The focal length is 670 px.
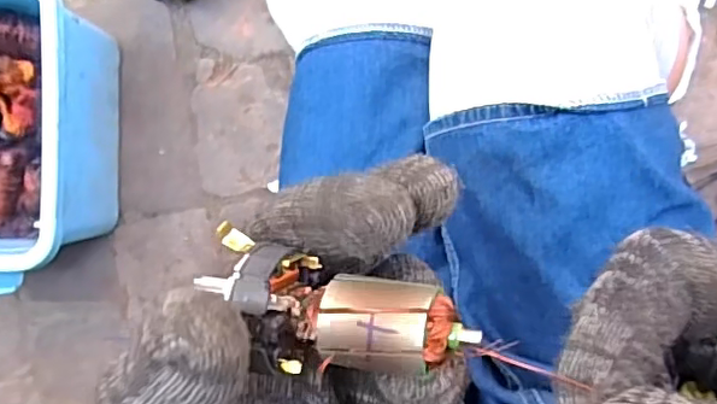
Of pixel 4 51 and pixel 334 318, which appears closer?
pixel 334 318

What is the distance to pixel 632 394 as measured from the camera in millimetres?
150

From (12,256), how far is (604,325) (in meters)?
0.60

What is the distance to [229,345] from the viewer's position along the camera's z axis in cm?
14.3

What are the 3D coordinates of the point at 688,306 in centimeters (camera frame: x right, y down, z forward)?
(8.1, 2.6, 15.8)

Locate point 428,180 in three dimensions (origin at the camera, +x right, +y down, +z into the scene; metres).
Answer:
(0.018, -0.006, 0.173)

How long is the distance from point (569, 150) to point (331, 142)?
148 mm

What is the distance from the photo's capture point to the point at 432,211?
0.17 m

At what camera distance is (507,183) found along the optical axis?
0.30m

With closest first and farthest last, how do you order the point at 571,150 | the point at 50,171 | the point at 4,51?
the point at 571,150
the point at 50,171
the point at 4,51

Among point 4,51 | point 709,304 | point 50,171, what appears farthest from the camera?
point 4,51

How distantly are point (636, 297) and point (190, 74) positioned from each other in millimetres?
660

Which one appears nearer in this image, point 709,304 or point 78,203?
point 709,304

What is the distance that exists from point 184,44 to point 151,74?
1.93 inches

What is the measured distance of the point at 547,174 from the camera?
0.964 feet

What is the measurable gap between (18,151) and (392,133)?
1.544 feet

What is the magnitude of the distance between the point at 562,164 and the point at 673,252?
0.443 ft

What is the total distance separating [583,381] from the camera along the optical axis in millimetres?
156

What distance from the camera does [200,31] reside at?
74.7 cm

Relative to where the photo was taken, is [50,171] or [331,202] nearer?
[331,202]

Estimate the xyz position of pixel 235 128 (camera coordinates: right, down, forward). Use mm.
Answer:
(-132, -79, 749)

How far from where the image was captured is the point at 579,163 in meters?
0.29

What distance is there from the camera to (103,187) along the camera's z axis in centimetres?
71.2
